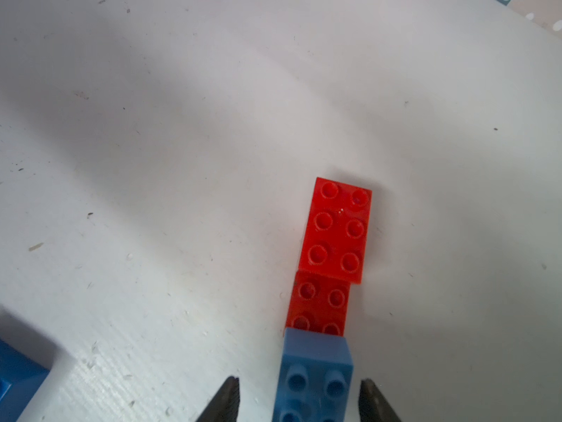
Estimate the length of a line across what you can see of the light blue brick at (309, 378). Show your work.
Actual size ~ 3.0 cm
Opposite edges: (279, 374), (349, 385)
Size in the image = sqrt((349 - 279)**2 + (385 - 374)**2) = 71 px
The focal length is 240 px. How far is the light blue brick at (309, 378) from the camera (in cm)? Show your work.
Depth = focal length * actual size / size in the image = 240 * 3.0 / 71 = 10.1 cm
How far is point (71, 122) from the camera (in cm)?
17.2
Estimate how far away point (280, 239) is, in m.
0.157
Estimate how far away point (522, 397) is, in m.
0.139
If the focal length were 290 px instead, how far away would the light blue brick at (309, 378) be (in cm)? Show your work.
Depth = focal length * actual size / size in the image = 290 * 3.0 / 71 = 12.3 cm
